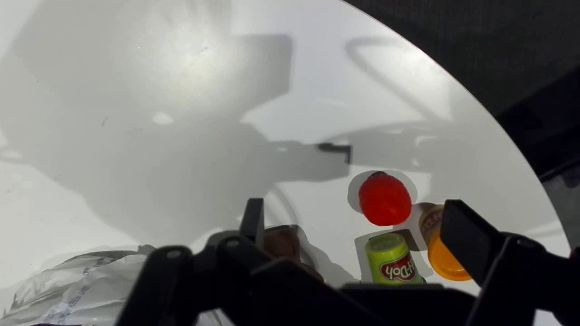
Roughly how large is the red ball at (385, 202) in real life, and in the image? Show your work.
Actual size ≈ 4.4 cm
Opposite edges: (385, 173), (385, 225)
Size in pixels = 225 − 173 = 52 px
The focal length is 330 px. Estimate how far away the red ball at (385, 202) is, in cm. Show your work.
Depth = focal length × actual size ÷ size in pixels = 330 × 4.4 ÷ 52 = 27.9 cm
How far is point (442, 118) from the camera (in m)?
0.286
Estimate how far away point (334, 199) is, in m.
0.319
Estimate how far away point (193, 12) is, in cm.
27.6
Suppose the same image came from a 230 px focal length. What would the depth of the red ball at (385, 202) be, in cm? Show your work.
Depth = focal length × actual size ÷ size in pixels = 230 × 4.4 ÷ 52 = 19.5 cm
